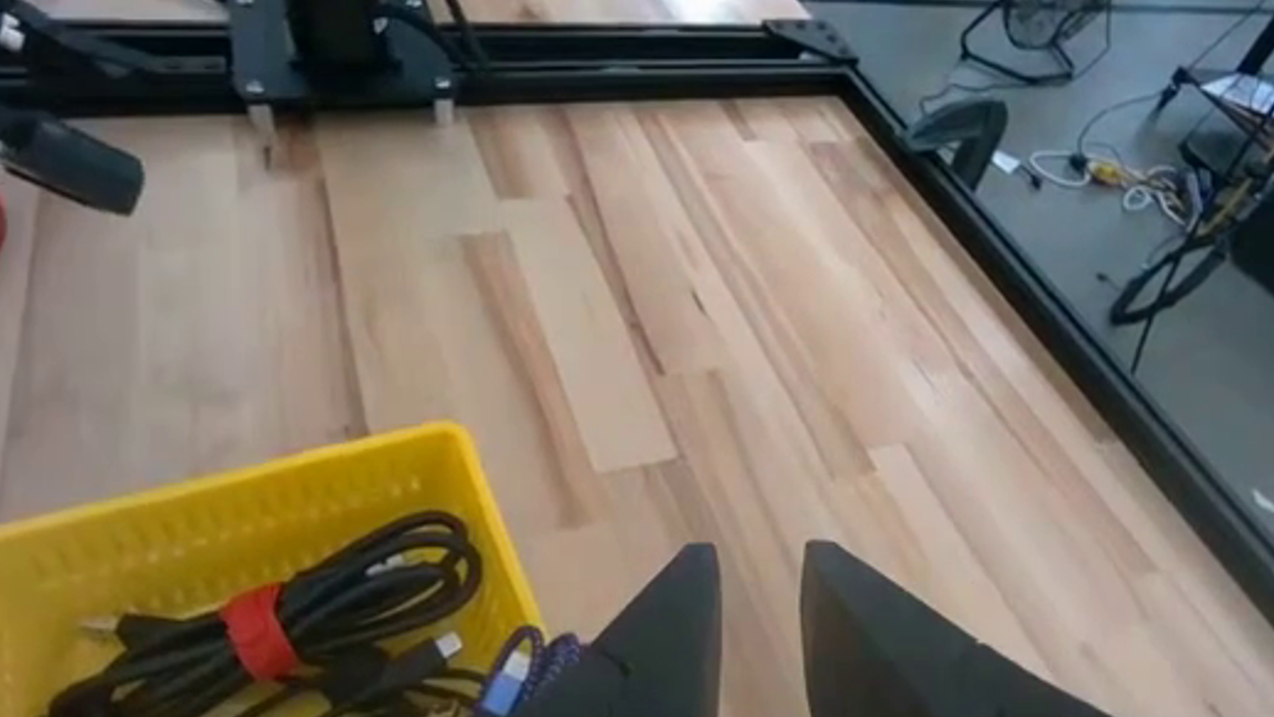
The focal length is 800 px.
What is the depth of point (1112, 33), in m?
3.193
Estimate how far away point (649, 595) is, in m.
0.085
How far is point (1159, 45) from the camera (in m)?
3.197
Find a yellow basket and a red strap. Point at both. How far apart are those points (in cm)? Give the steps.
Yellow basket: at (158, 553), depth ≈ 25.7 cm
Red strap: at (257, 631), depth ≈ 24.3 cm
Gap across the image ≈ 4.6 cm
Depth gap = 25.7 − 24.3 = 1.4 cm
Total distance = √(gap across the image² + depth gap²) = √(4.6² + 1.4²) = 4.8 cm
